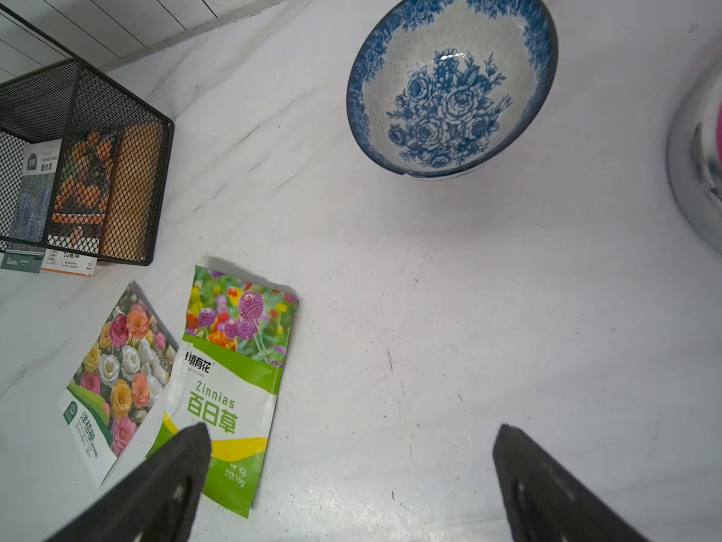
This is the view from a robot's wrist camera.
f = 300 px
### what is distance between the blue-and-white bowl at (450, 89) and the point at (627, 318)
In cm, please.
Looks like 18.1 centimeters.

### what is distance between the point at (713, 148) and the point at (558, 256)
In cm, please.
Looks like 8.4 centimeters.

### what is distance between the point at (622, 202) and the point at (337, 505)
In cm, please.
Looks like 27.3 centimeters.

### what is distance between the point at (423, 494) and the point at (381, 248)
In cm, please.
Looks like 16.4 centimeters.

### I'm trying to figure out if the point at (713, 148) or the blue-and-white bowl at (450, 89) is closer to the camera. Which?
The point at (713, 148) is nearer.

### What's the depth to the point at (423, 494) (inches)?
The depth is 8.2 inches.

